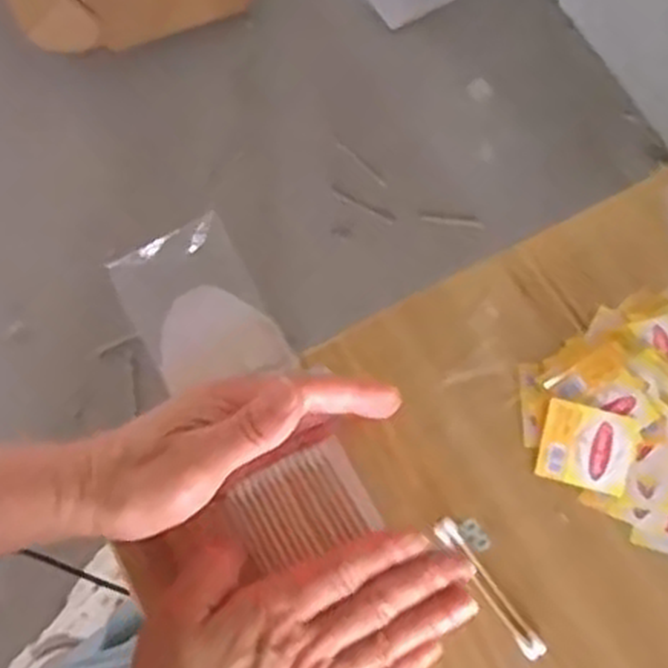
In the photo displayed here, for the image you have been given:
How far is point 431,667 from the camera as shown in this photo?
1.454 ft

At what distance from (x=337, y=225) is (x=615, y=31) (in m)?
0.495

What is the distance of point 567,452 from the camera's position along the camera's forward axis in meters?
0.481

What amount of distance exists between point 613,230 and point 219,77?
772 mm

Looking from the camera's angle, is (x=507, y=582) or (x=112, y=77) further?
(x=112, y=77)

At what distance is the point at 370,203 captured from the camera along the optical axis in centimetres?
114.4

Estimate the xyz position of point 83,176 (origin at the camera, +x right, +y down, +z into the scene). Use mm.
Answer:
(-338, -212, 1136)

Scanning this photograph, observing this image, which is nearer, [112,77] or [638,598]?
[638,598]

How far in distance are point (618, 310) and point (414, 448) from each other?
0.445ft

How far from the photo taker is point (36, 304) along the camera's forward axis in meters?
1.074

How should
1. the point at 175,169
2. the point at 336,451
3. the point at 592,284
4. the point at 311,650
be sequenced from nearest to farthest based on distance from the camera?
the point at 311,650, the point at 336,451, the point at 592,284, the point at 175,169

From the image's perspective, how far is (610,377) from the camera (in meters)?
0.486

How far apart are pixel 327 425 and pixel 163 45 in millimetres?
861

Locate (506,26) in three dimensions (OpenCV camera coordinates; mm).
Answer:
(238, -428, 1212)

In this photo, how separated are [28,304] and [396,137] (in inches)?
20.87

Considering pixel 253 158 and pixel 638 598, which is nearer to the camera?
pixel 638 598

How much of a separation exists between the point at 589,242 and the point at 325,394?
19.1 cm

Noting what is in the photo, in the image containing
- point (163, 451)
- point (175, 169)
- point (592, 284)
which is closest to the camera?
point (163, 451)

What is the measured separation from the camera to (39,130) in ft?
3.747

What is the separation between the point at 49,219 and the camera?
112.2 cm

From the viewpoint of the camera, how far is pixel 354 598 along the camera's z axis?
0.416 meters

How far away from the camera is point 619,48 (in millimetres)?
1256

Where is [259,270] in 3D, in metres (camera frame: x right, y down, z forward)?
(-0.096, -0.083, 1.116)
